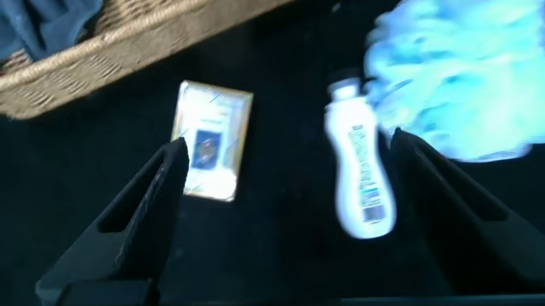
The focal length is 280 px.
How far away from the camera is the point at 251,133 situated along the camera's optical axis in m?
0.260

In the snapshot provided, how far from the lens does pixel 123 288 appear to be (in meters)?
0.059

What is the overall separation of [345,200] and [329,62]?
12.8cm

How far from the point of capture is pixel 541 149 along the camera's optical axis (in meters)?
0.273

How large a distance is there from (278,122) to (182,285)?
179mm

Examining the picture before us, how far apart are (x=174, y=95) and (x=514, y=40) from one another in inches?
9.90

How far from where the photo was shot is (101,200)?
0.255 meters

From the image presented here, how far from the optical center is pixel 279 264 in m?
0.264

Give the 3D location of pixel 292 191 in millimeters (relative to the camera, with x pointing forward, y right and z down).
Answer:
(264, 24, 38)

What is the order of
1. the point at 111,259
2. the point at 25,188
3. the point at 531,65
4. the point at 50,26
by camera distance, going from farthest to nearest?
1. the point at 25,188
2. the point at 50,26
3. the point at 531,65
4. the point at 111,259

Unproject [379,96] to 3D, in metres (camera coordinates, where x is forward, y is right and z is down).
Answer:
(0.211, 0.086, -0.043)

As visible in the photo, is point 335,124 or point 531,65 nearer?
point 531,65

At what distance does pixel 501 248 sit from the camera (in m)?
0.066

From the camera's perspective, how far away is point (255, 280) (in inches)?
10.36

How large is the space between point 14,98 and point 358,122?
0.880 feet

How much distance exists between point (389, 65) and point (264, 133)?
120mm

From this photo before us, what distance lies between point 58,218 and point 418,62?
12.91 inches

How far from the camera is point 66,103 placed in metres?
0.250

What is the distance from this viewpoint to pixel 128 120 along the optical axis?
253 millimetres

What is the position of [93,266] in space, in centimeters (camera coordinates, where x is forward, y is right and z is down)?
(6.4, -4.1, 2.7)

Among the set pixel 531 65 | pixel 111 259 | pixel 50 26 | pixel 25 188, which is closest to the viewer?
pixel 111 259

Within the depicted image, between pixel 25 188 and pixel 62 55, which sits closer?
pixel 62 55
